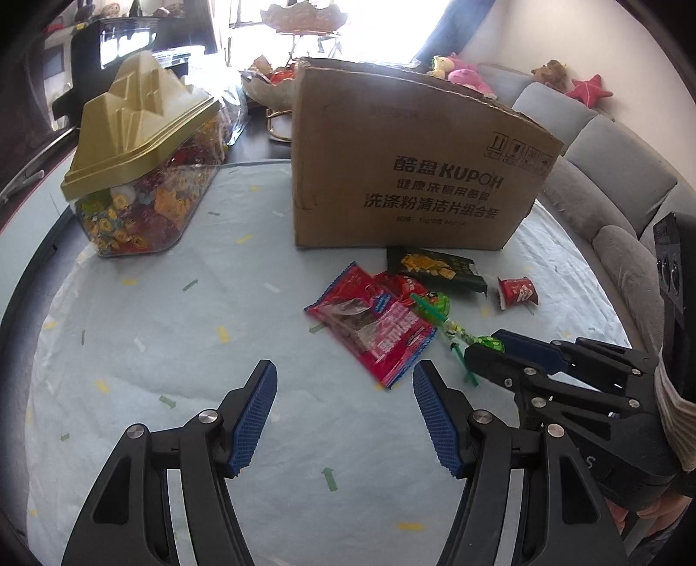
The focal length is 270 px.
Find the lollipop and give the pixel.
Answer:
(491, 343)

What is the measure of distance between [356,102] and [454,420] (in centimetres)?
16.5

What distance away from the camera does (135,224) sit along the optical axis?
177mm

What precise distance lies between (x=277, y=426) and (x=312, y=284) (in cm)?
10.8

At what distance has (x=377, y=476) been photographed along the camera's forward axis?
0.126 metres

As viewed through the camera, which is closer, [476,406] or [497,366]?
[497,366]

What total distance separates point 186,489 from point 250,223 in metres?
0.235

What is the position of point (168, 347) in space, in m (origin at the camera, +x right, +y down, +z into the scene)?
(-0.123, 0.036, 0.156)

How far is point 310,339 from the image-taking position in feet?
0.578

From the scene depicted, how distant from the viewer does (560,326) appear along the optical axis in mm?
210

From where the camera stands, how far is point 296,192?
0.179 meters

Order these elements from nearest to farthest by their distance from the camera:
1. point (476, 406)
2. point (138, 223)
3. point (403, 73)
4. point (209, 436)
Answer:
point (209, 436)
point (476, 406)
point (138, 223)
point (403, 73)

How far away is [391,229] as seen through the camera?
0.721 ft

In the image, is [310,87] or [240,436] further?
[310,87]

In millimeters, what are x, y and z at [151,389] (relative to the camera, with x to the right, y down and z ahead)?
(-128, 62, 135)

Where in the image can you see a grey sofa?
(608, 151)

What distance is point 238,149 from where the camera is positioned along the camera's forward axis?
36.2 centimetres

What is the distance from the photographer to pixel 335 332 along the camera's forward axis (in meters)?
0.177

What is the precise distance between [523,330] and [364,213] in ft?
0.571
